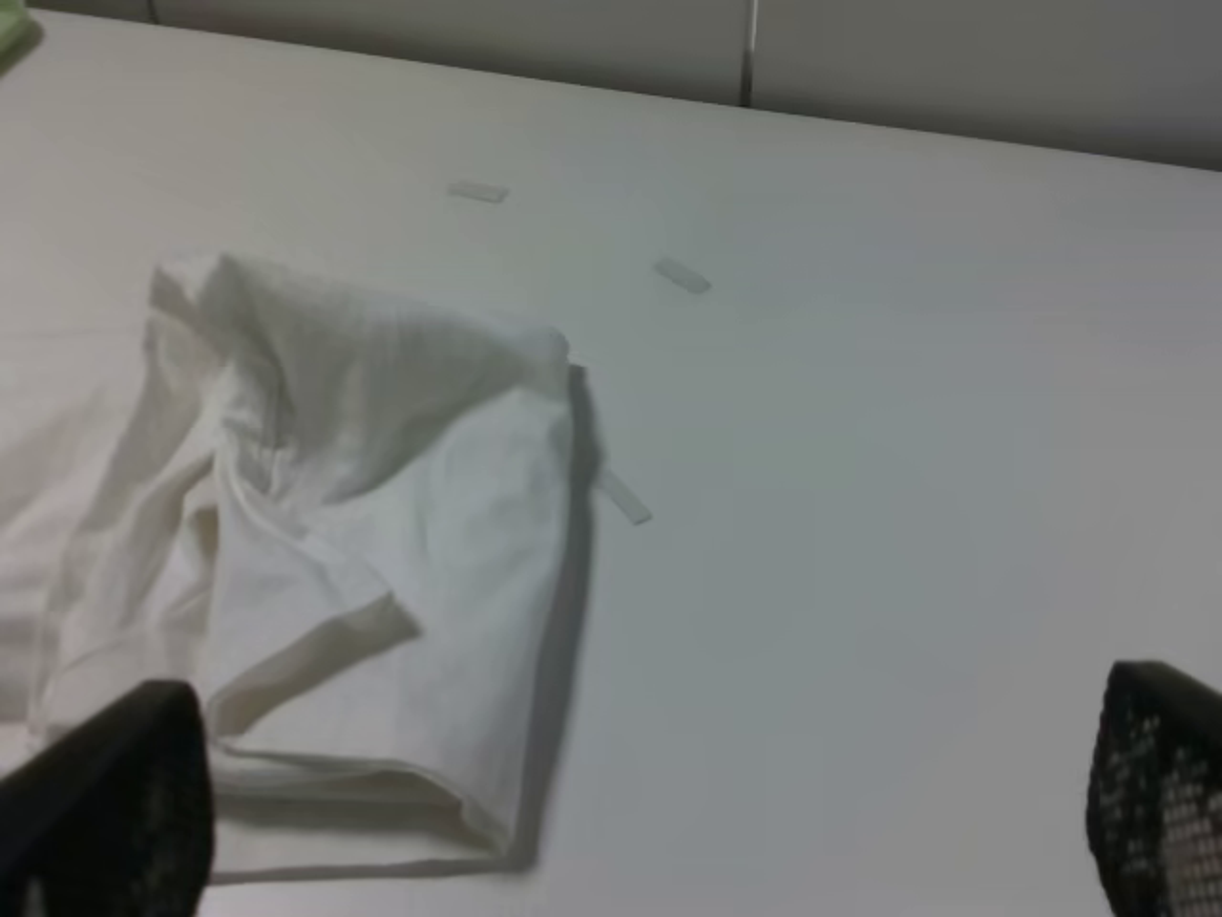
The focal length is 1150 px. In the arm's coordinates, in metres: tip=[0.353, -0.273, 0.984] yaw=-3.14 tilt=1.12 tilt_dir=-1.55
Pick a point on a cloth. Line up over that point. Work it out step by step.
Cloth: pixel (319, 533)
Where the gripper would land: below the image
Gap right in the image ≈ -0.119 m
Gap up in the image ≈ 0.212 m
Image right, in the arm's axes = (cos(yaw), sin(yaw)) = (cos(-3.14), sin(-3.14)) = (-1.000, -0.002)
Image up, in the arm's axes = (-sin(yaw), cos(yaw)) = (0.002, -1.000)
Move = gap right × image right + gap up × image up = -0.119 × (-1.000, -0.002) + 0.212 × (0.002, -1.000) = (0.119, -0.212) m
Target = tip + move = (0.353, -0.273) + (0.119, -0.212) = (0.472, -0.485) m
Distance to move = √(0.119² + (-0.212)²) = 0.243 m
Lined up already (within 0.02 m)? 0.243 ≥ 0.02, so no
